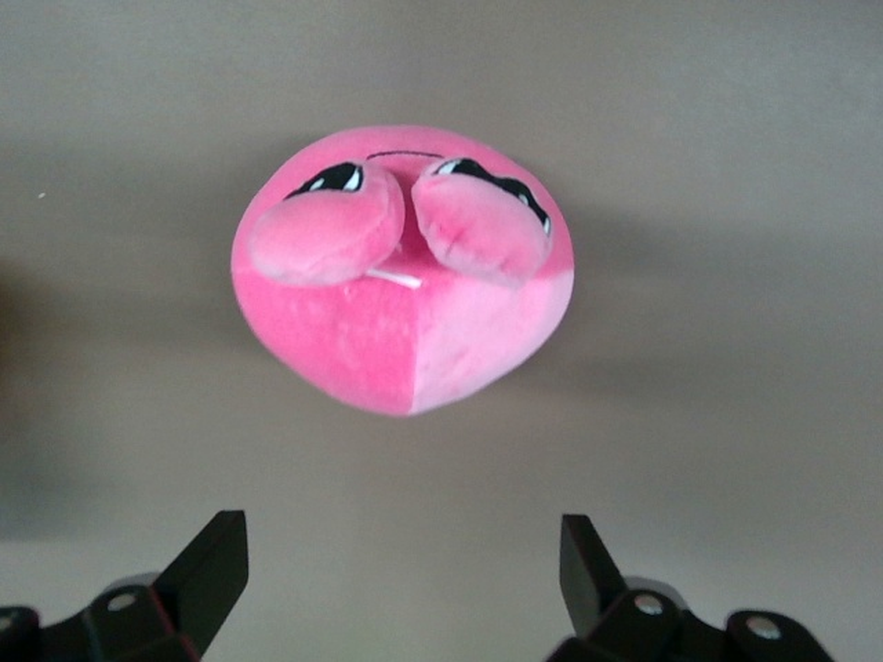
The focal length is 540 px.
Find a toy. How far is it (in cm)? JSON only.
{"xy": [403, 258], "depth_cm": 22.4}
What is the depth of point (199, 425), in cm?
39.0
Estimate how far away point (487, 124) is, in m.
0.313
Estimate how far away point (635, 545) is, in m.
0.445
